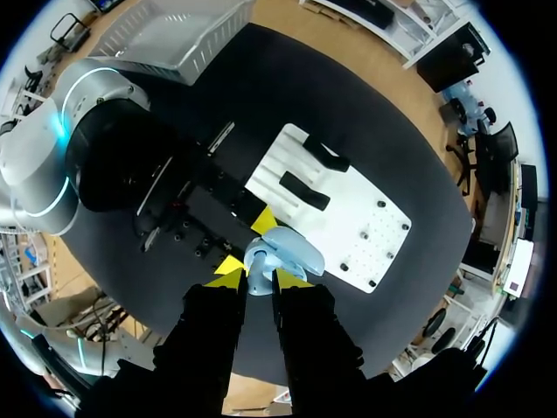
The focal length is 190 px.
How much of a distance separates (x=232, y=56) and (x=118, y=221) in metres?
0.359

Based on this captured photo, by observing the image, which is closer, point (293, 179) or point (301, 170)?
point (293, 179)

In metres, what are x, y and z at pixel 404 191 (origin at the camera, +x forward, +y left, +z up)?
(0.291, -0.239, 0.032)

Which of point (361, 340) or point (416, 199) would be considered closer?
point (416, 199)

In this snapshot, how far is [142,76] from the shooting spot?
215 mm

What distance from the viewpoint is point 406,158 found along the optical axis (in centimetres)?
28.6

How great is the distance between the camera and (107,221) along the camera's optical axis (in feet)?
0.771

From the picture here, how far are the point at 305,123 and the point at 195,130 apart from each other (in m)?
0.169

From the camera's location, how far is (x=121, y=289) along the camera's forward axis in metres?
0.250

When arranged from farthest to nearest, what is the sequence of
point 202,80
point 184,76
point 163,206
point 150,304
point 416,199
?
point 416,199
point 150,304
point 202,80
point 184,76
point 163,206

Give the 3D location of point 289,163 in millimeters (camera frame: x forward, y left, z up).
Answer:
(258, -17, 65)

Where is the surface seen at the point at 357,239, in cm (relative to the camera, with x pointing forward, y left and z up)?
(28.2, -12.9, -5.0)

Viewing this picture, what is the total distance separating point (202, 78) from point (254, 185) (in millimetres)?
210

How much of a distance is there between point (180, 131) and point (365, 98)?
0.326 m

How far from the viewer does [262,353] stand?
0.297 m

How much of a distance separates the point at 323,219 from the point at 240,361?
35.0cm

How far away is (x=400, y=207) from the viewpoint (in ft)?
0.961

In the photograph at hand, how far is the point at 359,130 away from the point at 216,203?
0.260 metres

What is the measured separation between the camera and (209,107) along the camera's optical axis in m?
0.242

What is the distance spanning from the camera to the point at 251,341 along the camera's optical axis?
0.953 feet

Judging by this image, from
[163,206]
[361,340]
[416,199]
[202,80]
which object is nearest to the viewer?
[163,206]

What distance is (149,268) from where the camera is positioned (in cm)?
25.5

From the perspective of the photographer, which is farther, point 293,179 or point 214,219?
point 214,219
